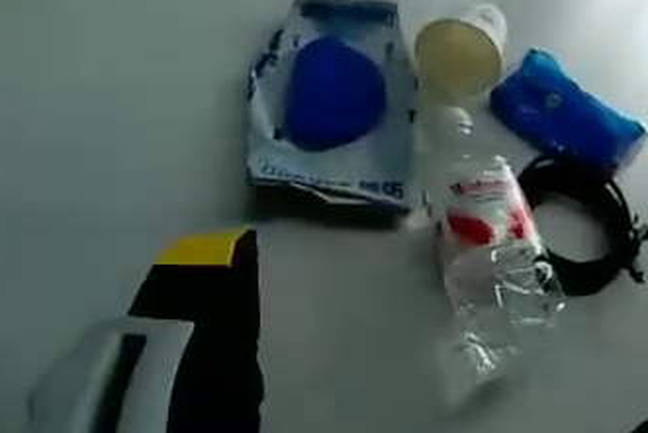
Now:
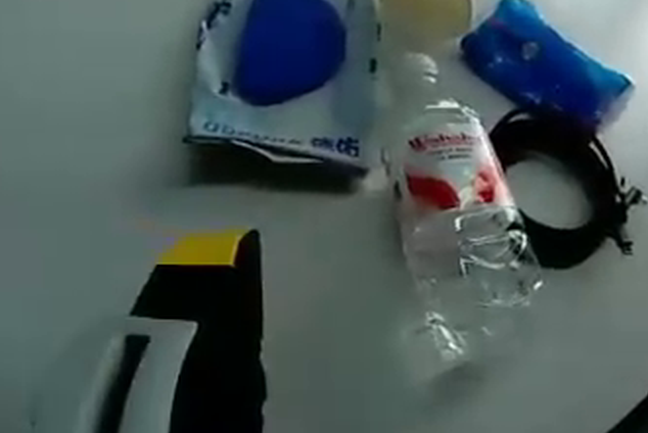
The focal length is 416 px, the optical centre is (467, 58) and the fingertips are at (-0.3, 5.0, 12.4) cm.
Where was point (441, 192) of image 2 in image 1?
[478, 229]
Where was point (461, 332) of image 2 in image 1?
[494, 350]
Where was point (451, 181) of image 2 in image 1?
[487, 220]
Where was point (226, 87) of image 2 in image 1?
[278, 133]
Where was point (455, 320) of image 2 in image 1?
[488, 340]
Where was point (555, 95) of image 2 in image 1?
[575, 142]
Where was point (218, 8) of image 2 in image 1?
[265, 59]
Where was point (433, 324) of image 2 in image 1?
[470, 343]
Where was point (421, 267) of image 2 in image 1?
[460, 293]
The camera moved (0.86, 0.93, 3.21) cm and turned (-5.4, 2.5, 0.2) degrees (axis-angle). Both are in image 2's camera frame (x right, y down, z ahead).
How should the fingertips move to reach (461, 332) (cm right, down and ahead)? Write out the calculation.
Match in image 1: (494, 350)
Lens distortion: too large to triangulate
Depth by eye ~ 17.1 cm
Right of the camera ~ -0.3 cm
Down from the camera ~ 13.3 cm
From the fingertips = (right, down, depth) - fingertips = (-0.3, 13.3, 17.1) - (-0.3, 5.0, 12.4) = (0.0, 8.3, 4.7) cm
Between the fingers? no
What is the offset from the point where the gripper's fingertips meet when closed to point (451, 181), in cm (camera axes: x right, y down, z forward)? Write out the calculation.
Match in image 1: (487, 220)
Lens distortion: too large to triangulate
Depth by eye ~ 18.1 cm
Right of the camera = (x - centre x) * depth / focal length = (451 - 467) * 18.1 / 416 = -0.7 cm
Down from the camera = (y - centre y) * depth / focal length = (181 - 58) * 18.1 / 416 = 5.4 cm
From the fingertips = (right, down, depth) - fingertips = (-0.7, 5.4, 18.1) - (-0.3, 5.0, 12.4) = (-0.4, 0.4, 5.7) cm
Between the fingers? no
